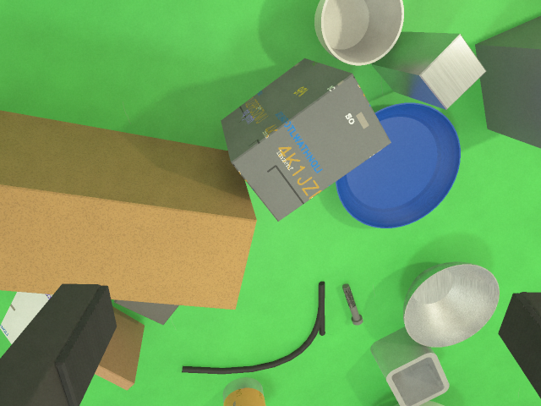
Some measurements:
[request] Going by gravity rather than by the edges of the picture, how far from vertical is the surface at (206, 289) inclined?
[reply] approximately 90 degrees
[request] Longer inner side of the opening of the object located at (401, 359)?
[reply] approximately 6 cm
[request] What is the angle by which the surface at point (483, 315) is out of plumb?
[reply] approximately 21 degrees
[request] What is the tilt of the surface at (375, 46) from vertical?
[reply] approximately 9 degrees
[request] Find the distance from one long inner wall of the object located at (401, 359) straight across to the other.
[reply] approximately 5 cm
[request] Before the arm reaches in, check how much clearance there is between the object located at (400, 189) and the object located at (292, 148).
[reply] approximately 2 cm
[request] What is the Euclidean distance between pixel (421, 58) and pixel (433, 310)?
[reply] approximately 30 cm
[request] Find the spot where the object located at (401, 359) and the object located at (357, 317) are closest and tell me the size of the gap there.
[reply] approximately 5 cm
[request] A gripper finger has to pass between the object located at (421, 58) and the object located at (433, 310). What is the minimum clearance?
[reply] approximately 17 cm
